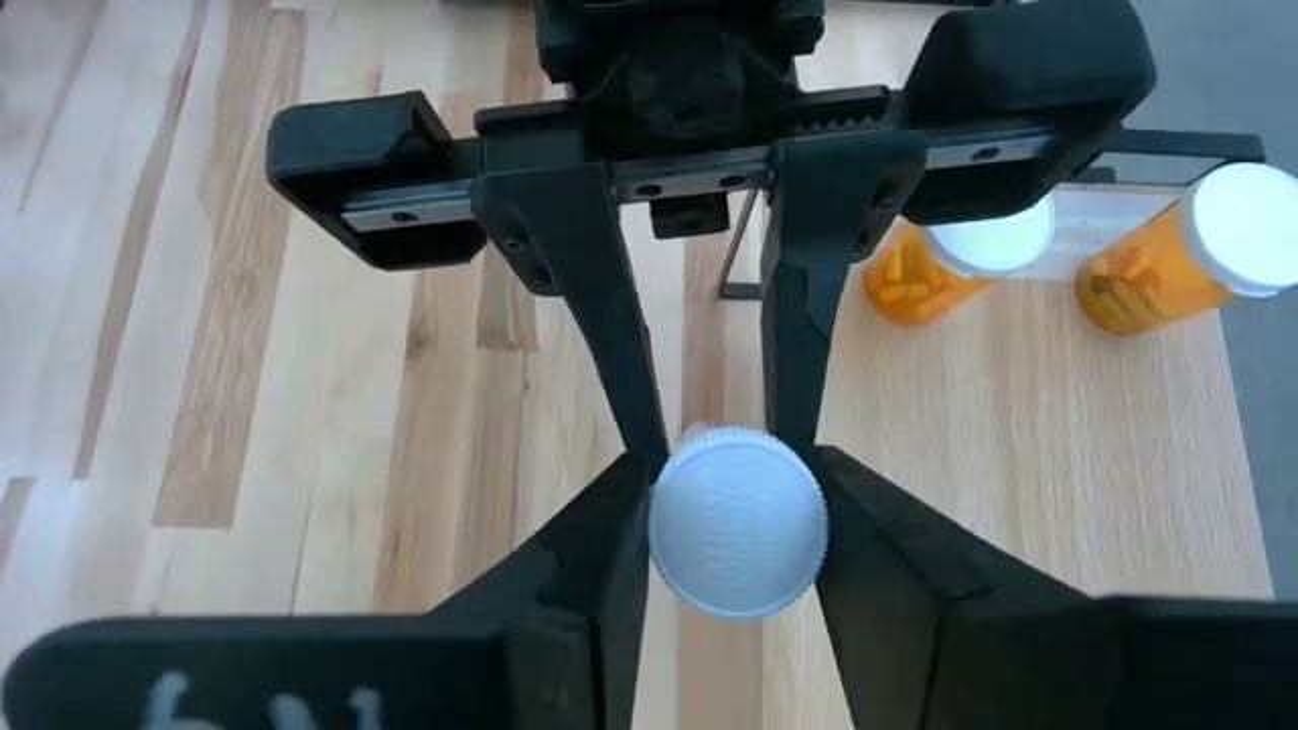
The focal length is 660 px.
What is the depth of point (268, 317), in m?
0.41
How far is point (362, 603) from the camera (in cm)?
37.2
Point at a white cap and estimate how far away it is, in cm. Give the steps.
Pixel: (737, 505)
Edges: (738, 428), (738, 617)
Apparent size = 617 - 428 = 189 px
Actual size: about 2.6 cm
Distance = focal length * actual size / apparent size = 660 * 2.6 / 189 = 9.1 cm
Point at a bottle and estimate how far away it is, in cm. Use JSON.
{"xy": [1209, 254], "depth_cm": 21.6}
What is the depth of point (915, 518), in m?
0.08
